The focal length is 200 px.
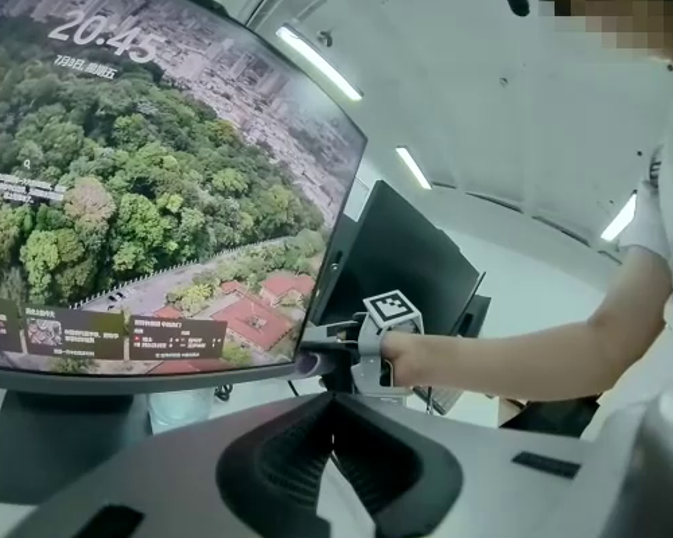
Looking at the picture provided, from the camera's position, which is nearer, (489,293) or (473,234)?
(489,293)

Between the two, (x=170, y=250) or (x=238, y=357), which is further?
(x=238, y=357)

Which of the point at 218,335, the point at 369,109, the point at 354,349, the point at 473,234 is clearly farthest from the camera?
the point at 473,234

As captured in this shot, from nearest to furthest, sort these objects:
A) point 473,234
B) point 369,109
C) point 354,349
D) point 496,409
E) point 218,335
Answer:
1. point 218,335
2. point 354,349
3. point 496,409
4. point 369,109
5. point 473,234

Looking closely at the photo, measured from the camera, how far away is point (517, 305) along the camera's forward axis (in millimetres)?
2989

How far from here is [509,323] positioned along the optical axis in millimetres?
2985

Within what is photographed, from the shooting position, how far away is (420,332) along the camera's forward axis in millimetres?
286

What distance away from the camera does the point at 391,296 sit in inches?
12.38

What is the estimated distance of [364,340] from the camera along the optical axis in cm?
25.2

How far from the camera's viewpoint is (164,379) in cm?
12.7

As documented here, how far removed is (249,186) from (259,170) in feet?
0.055

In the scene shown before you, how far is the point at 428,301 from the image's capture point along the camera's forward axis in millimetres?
512

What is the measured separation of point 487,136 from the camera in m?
2.401

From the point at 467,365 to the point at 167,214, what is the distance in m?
0.330

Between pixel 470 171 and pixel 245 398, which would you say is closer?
pixel 245 398

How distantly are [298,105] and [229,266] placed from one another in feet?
0.539

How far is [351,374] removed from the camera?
0.808ft

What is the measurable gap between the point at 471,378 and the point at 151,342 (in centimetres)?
33.3

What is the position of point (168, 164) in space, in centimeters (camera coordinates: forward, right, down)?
(11.1, -11.4, -7.6)

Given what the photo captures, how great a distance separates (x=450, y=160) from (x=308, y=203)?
14.596ft

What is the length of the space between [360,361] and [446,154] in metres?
4.361

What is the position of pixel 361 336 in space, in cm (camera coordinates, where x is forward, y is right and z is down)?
(25.7, 3.3, 8.9)

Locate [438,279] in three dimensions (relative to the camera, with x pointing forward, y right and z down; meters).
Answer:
(0.503, 0.266, 0.022)
